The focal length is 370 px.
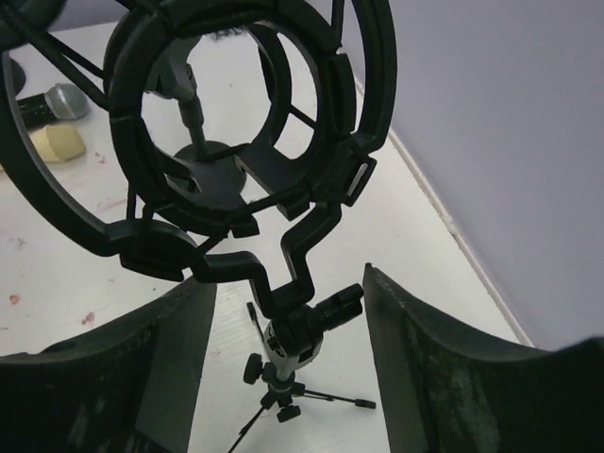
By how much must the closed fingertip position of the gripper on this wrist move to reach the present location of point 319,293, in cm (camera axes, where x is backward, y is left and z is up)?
(-31.3, -2.5, -6.2)

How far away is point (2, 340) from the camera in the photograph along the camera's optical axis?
0.408 metres

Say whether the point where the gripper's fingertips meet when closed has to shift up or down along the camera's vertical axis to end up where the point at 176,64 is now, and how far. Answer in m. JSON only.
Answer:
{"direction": "up", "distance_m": 0.164}

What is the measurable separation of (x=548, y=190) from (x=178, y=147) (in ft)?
1.567

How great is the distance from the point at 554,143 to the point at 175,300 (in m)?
0.387

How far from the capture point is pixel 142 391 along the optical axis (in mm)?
82

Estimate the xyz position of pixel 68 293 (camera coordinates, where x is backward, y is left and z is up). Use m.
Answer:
(-0.437, 0.282, -0.078)

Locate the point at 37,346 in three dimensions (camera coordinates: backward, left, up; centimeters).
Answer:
(-40.8, 29.8, -13.2)

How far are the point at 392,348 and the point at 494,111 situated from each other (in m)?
0.392

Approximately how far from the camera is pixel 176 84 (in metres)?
0.316

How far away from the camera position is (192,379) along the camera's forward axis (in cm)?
11.8

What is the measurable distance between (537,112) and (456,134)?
121mm

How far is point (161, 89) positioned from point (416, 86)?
1.158ft

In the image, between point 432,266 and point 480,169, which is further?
point 432,266

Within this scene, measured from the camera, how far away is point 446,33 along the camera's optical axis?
1.427 ft

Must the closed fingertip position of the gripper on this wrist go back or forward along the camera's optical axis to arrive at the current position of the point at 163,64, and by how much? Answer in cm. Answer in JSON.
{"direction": "forward", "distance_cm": 16.7}

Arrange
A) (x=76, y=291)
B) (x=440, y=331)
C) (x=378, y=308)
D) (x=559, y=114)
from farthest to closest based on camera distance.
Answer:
(x=76, y=291)
(x=559, y=114)
(x=378, y=308)
(x=440, y=331)

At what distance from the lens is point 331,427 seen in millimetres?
394

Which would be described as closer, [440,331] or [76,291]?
[440,331]

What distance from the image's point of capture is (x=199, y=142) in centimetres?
46.2

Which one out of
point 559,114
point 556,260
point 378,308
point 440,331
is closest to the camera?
point 440,331

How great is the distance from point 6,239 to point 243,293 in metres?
0.310

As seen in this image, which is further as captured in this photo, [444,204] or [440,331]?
[444,204]

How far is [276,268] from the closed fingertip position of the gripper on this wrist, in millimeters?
325

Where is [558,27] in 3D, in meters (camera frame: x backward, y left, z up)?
(-0.318, -0.220, 0.174)

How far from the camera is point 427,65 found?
1.586ft

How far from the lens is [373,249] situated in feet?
1.626
